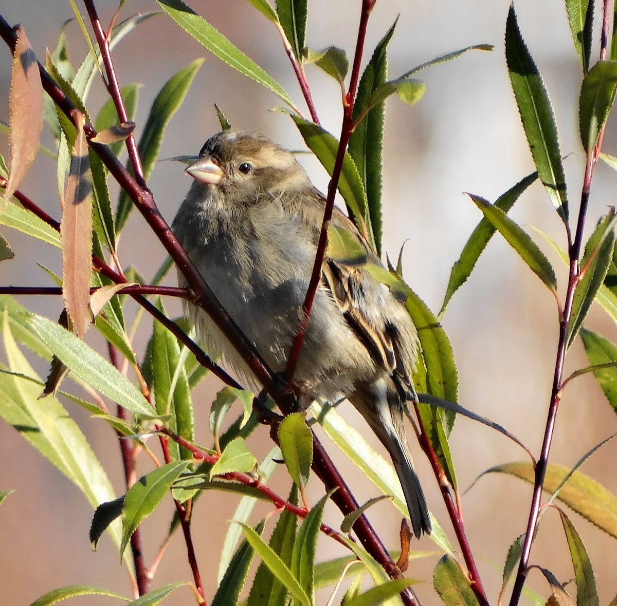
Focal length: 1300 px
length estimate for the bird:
161 millimeters.
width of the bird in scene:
70 millimeters.
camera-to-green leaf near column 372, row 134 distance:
381 millimeters.
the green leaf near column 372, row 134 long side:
68 millimeters.
